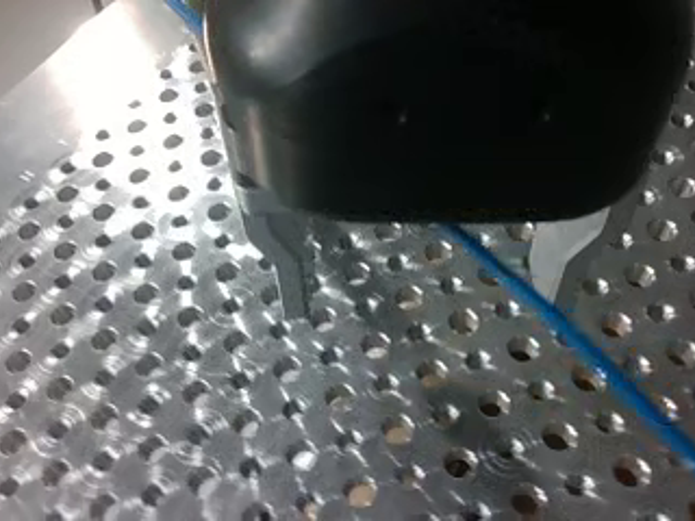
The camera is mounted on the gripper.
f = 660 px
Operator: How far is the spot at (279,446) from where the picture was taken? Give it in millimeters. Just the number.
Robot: 190
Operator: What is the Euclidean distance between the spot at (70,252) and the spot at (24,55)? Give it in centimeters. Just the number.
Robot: 15.9
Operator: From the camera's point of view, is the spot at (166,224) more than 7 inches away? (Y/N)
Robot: Y
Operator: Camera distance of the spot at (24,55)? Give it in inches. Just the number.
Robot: 13.8
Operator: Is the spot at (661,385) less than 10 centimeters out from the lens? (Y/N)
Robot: N
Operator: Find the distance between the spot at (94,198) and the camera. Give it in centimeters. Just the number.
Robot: 25.9
